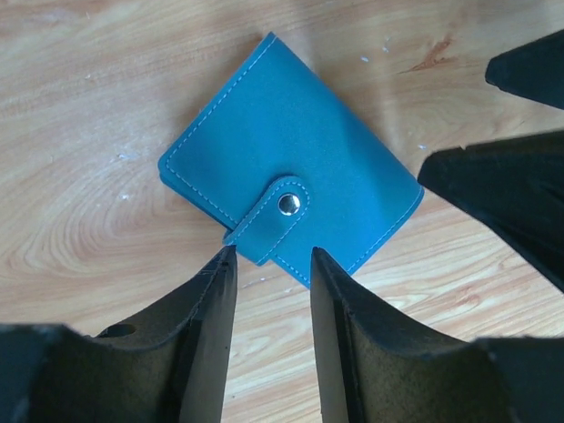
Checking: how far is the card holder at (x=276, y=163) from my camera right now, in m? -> around 0.168 m
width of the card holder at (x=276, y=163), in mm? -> around 102 mm
